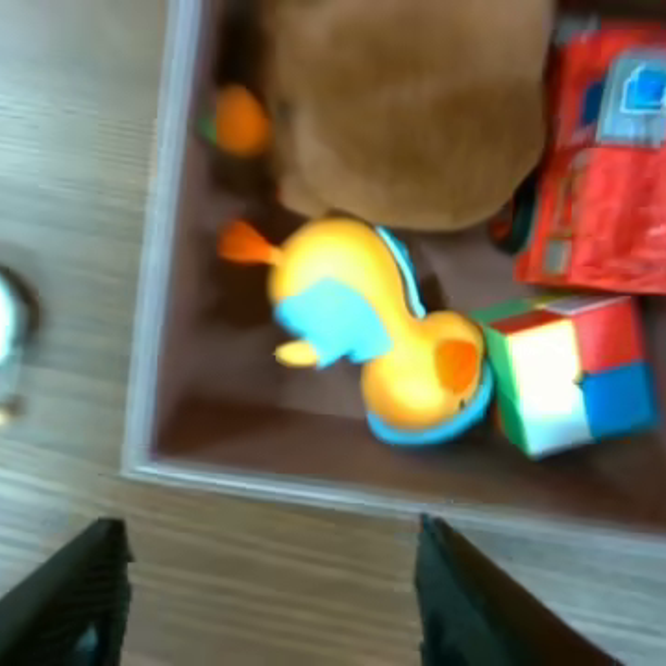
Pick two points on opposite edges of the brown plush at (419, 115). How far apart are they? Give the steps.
Physical size ≈ 9.1 cm
Endpoints: (269, 115), (544, 115)
Apparent size = 544 − 269 = 275 px
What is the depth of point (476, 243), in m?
0.266
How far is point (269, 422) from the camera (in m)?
0.261
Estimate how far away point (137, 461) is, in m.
0.191
